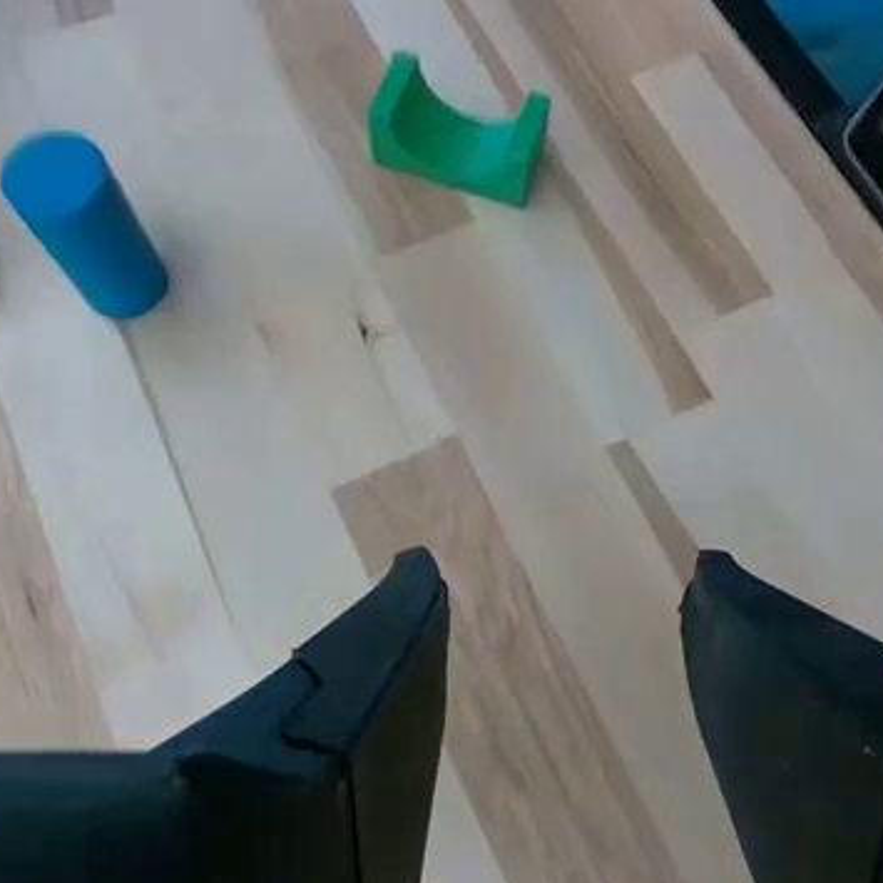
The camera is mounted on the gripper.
Quick one: is the blue cylinder under 7 centimeters wide? Format: JSON

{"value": true}

So how far is the green arch block at (471, 152) from the blue cylinder at (58, 182)? Report lengths in centimeters. Format: JSON

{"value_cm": 14.0}

How long is the blue cylinder, as best you can tell? Report lengths in centimeters. Format: JSON

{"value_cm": 6.4}

